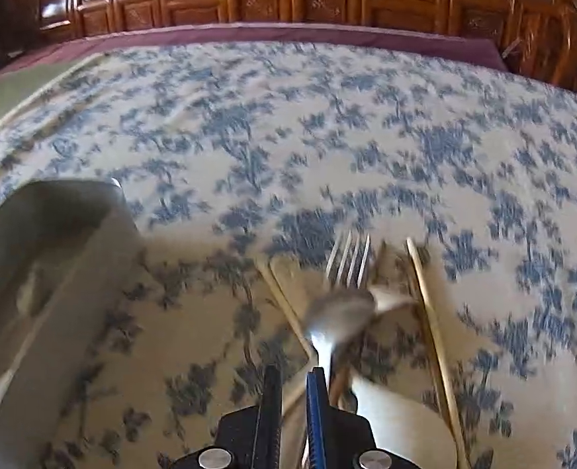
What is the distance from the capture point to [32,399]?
17.4cm

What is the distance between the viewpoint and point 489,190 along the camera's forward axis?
0.335 metres

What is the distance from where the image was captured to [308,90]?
0.492m

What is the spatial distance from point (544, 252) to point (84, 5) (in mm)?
1780

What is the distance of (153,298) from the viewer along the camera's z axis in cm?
26.2

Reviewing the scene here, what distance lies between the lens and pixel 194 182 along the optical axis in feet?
1.165

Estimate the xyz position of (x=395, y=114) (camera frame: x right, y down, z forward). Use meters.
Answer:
(0.120, -0.139, 0.441)

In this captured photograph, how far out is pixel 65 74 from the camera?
66.0 centimetres

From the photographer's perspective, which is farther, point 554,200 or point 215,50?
point 215,50

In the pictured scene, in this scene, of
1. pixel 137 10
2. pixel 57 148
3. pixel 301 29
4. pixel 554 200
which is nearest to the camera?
pixel 554 200

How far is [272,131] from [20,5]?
188.1 cm

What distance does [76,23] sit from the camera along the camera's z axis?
1.388m

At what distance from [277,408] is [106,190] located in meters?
0.233

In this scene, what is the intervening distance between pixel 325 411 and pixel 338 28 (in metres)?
1.214

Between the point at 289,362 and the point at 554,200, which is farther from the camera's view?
the point at 554,200

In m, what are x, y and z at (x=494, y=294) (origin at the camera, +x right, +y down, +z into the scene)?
(0.141, 0.038, 0.251)

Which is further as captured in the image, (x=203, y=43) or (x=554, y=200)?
(x=203, y=43)

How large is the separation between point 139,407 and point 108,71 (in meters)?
0.618

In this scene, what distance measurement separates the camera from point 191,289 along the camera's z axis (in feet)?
0.873

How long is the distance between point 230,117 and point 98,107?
215 mm

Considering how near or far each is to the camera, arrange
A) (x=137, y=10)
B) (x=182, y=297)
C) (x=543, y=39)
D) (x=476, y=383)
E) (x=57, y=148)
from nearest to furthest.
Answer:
(x=476, y=383) < (x=182, y=297) < (x=57, y=148) < (x=543, y=39) < (x=137, y=10)

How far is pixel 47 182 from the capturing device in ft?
0.944

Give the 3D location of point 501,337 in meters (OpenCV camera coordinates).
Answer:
(0.135, 0.062, 0.226)
